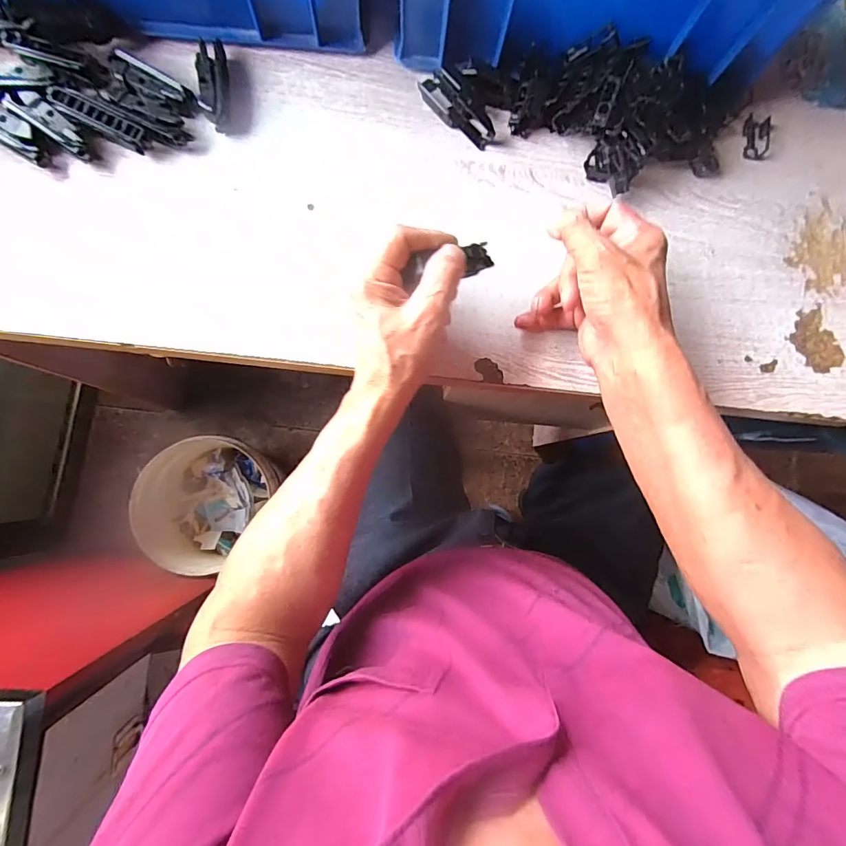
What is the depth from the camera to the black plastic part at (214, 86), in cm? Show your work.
Edges: (215, 39), (221, 132)
Actual span across the line of sight: about 8.0 cm
Span in pixels = sqrt((221 - 215)^2 + (132 - 39)^2) = 93 px
Focal length: about 430 px
Depth = focal length * actual span / span in pixels = 430 * 8.0 / 93 = 37.0 cm
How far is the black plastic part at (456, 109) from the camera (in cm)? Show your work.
Edges: (427, 77), (484, 150)
Actual span across the line of sight: about 8.2 cm
Span in pixels = sqrt((484 - 427)^2 + (150 - 77)^2) = 93 px
Depth = focal length * actual span / span in pixels = 430 * 8.2 / 93 = 37.9 cm
